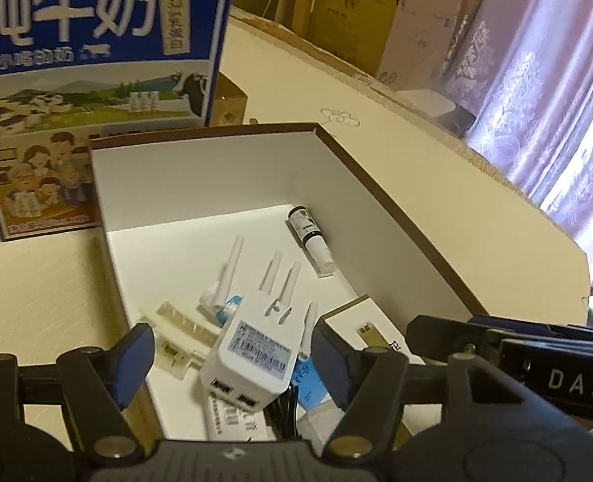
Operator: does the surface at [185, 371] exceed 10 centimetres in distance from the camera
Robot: Yes.
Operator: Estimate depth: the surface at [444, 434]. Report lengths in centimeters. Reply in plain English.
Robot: The depth is 6 centimetres.
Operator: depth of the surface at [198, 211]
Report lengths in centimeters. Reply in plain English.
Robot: About 43 centimetres.
